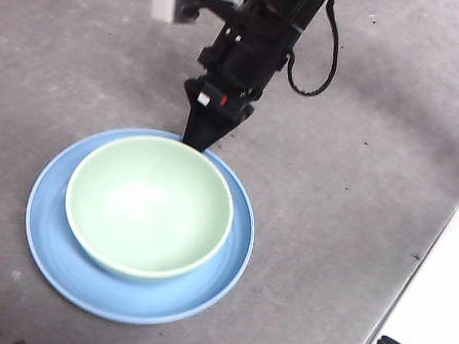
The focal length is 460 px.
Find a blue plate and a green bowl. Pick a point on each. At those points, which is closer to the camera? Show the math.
Blue plate: at (117, 298), depth ≈ 41.9 cm
Green bowl: at (151, 209), depth ≈ 46.5 cm
Depths: 41.9 < 46.5
Closer: blue plate
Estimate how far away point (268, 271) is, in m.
0.464
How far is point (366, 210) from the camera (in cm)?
51.7
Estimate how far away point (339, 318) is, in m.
0.445
